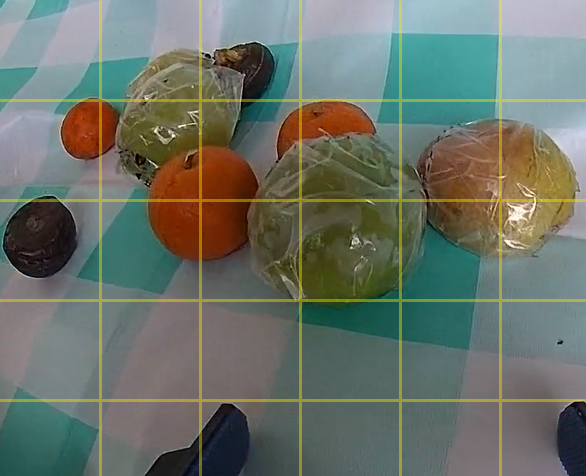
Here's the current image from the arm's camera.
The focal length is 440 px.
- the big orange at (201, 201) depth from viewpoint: 15.3 cm
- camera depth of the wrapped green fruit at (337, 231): 12.2 cm
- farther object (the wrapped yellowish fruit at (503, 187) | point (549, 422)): the wrapped yellowish fruit at (503, 187)
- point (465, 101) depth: 19.3 cm
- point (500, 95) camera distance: 18.5 cm
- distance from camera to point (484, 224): 13.7 cm
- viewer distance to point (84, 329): 16.6 cm
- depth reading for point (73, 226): 20.1 cm
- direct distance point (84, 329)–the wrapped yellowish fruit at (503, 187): 16.9 cm
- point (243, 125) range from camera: 23.7 cm
